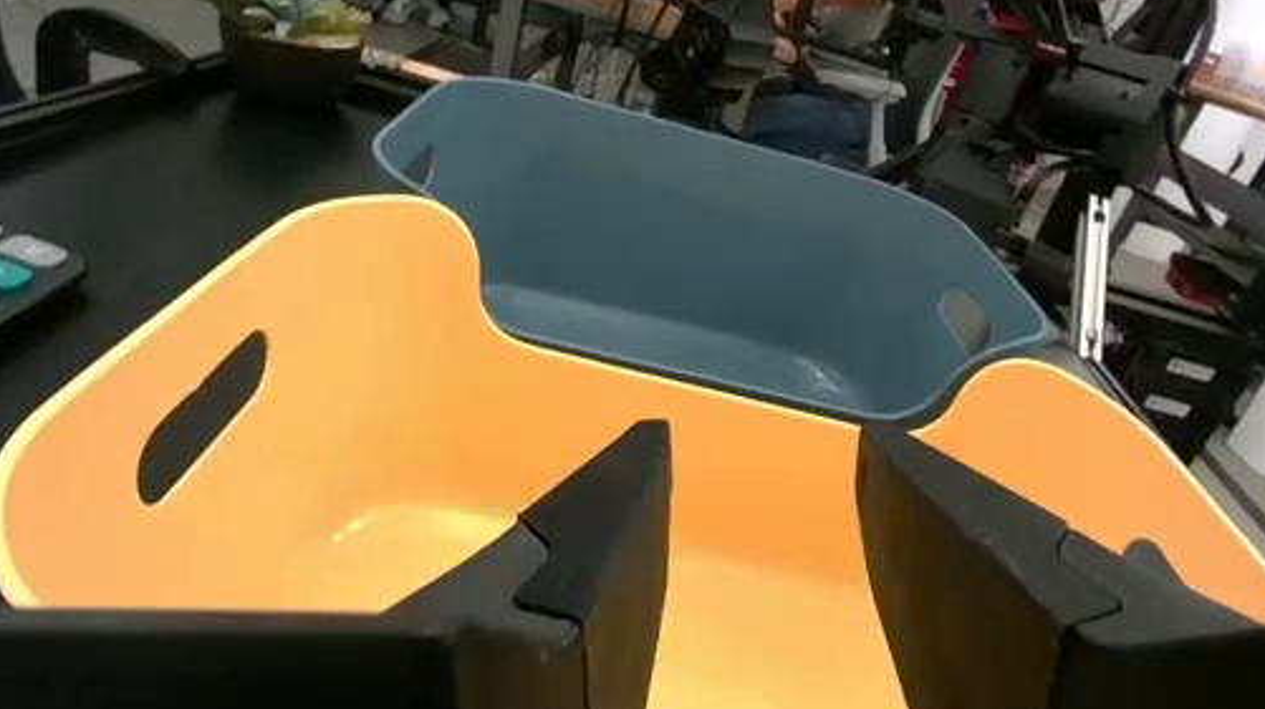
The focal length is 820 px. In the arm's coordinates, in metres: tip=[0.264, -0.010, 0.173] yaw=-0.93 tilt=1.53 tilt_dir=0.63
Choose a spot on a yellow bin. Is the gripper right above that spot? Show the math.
Yellow bin: pixel (415, 422)
Where the gripper would land: below the picture
Offset right in the picture ~ -0.083 m
Offset up in the picture ~ 0.166 m
Picture right, in the arm's axes = (cos(yaw), sin(yaw)) = (cos(-0.93), sin(-0.93)) = (0.598, -0.802)
Picture up, in the arm's axes = (-sin(yaw), cos(yaw)) = (0.802, 0.598)
Move = offset right * picture right + offset up * picture up = -0.083 * (0.598, -0.802) + 0.166 * (0.802, 0.598) = (0.083, 0.166) m
Goal = tip + move = (0.264, -0.010) + (0.083, 0.166) = (0.347, 0.156) m
Distance to move = sqrt(0.083**2 + 0.166**2) = 0.186 m
Lined up (within 0.02 m)? 0.186 >= 0.02, so no
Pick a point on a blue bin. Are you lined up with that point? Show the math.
Blue bin: pixel (700, 261)
Where the gripper would land: below the picture
Offset right in the picture ~ 0.021 m
Offset up in the picture ~ 0.379 m
Picture right, in the arm's axes = (cos(yaw), sin(yaw)) = (cos(-0.93), sin(-0.93)) = (0.598, -0.802)
Picture up, in the arm's axes = (-sin(yaw), cos(yaw)) = (0.802, 0.598)
Move = offset right * picture right + offset up * picture up = 0.021 * (0.598, -0.802) + 0.379 * (0.802, 0.598) = (0.317, 0.210) m
Goal = tip + move = (0.264, -0.010) + (0.317, 0.210) = (0.581, 0.200) m
Distance to move = sqrt(0.317**2 + 0.210**2) = 0.380 m
Lined up (within 0.02 m)? 0.380 >= 0.02, so no
